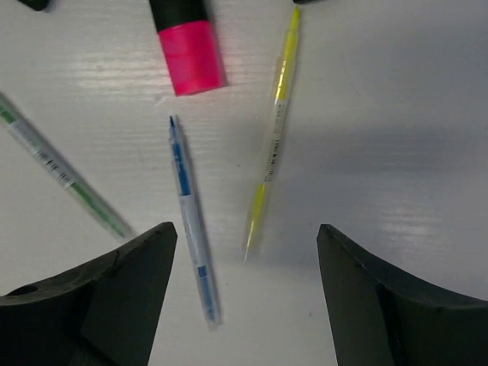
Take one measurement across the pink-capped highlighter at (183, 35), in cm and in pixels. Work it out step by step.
True span ≈ 2.6 cm
Opposite edges: (160, 42), (211, 29)
Span in the image = √((211 - 160)² + (42 - 29)²) = 53 px
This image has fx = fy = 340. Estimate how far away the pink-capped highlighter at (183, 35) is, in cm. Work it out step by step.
Distance = focal length · true span / span in the image = 340 · 2.6 / 53 = 16.7 cm
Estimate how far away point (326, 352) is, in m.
0.236
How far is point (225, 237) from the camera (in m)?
0.214
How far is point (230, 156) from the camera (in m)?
0.197
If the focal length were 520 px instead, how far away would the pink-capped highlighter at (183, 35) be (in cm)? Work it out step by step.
Distance = focal length · true span / span in the image = 520 · 2.6 / 53 = 25.5 cm
